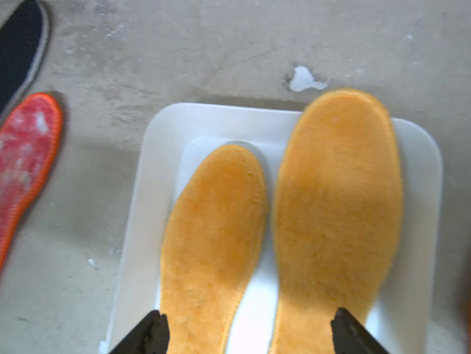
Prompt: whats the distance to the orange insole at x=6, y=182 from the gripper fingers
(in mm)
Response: 271 millimeters

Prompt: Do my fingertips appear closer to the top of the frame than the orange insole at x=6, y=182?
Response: no

